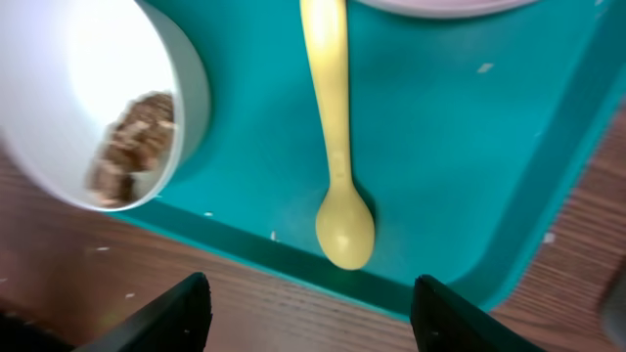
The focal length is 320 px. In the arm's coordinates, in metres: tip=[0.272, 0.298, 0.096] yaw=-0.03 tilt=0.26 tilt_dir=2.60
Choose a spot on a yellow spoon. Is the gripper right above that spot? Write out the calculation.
Yellow spoon: at (344, 224)
Where the gripper would land: (346, 191)
Error right in the picture ≈ 0.000 m
Error up in the picture ≈ -0.019 m
Picture right, in the arm's axes = (cos(yaw), sin(yaw)) = (cos(-0.03), sin(-0.03)) = (1.000, -0.030)
Picture up, in the arm's axes = (-sin(yaw), cos(yaw)) = (0.030, 1.000)
Move = error right * picture right + error up * picture up = 0.000 * (1.000, -0.030) + (-0.019) * (0.030, 1.000) = (-0.001, -0.019) m
Target = tip + move = (0.272, 0.298) + (-0.001, -0.019) = (0.271, 0.279) m
Distance to move = sqrt((-0.001)^2 + (-0.019)^2) = 0.019 m
Lined up (within 0.02 m)? 0.019 < 0.02, so yes
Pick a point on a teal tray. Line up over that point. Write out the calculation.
Teal tray: at (474, 141)
Where the gripper would land: (346, 191)
Error right in the picture ≈ 0.063 m
Error up in the picture ≈ 0.030 m
Picture right, in the arm's axes = (cos(yaw), sin(yaw)) = (cos(-0.03), sin(-0.03)) = (1.000, -0.030)
Picture up, in the arm's axes = (-sin(yaw), cos(yaw)) = (0.030, 1.000)
Move = error right * picture right + error up * picture up = 0.063 * (1.000, -0.030) + 0.030 * (0.030, 1.000) = (0.064, 0.028) m
Target = tip + move = (0.272, 0.298) + (0.064, 0.028) = (0.336, 0.326) m
Distance to move = sqrt(0.064^2 + 0.028^2) = 0.070 m
Lined up before the move (within 0.02 m)? 0.070 >= 0.02, so no
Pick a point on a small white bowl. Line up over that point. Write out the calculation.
Small white bowl: at (94, 53)
Where the gripper would land: (346, 191)
Error right in the picture ≈ -0.149 m
Error up in the picture ≈ 0.074 m
Picture right, in the arm's axes = (cos(yaw), sin(yaw)) = (cos(-0.03), sin(-0.03)) = (1.000, -0.030)
Picture up, in the arm's axes = (-sin(yaw), cos(yaw)) = (0.030, 1.000)
Move = error right * picture right + error up * picture up = -0.149 * (1.000, -0.030) + 0.074 * (0.030, 1.000) = (-0.147, 0.078) m
Target = tip + move = (0.272, 0.298) + (-0.147, 0.078) = (0.125, 0.376) m
Distance to move = sqrt((-0.147)^2 + 0.078^2) = 0.166 m
Lined up before the move (within 0.02 m)? 0.166 >= 0.02, so no
